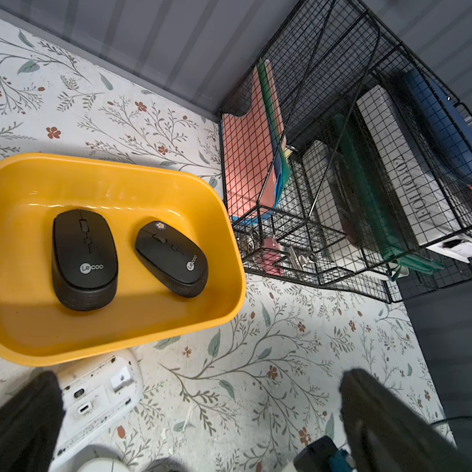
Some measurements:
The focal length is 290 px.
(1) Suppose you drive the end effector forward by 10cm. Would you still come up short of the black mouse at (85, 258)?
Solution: yes
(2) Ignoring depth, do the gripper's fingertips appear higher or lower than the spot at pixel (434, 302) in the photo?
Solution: lower
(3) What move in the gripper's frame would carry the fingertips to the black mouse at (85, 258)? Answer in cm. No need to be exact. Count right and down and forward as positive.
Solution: (-10, 6, 16)
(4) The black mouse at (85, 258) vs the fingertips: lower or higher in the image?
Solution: higher
